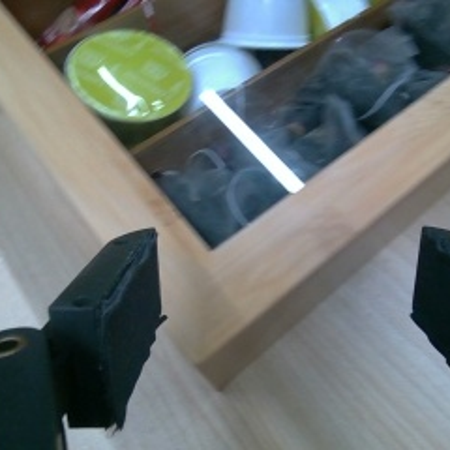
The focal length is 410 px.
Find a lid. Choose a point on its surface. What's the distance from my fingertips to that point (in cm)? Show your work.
Where the fingertips would meet: at (284, 256), depth ≈ 11.2 cm
Lid: at (128, 72), depth ≈ 17.6 cm
Forward = object depth − fingertip depth = 17.6 − 11.2 = 6.4 cm
Right of the fingertips ≈ -6.2 cm
Down from the fingertips ≈ -7.5 cm
Straight-line distance = √(forward² + right² + down²) = √(6.4² + (-6.2)² + (-7.5)²) = 11.6 cm
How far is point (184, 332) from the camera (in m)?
0.115
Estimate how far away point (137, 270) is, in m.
0.079
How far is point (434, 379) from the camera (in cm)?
18.9
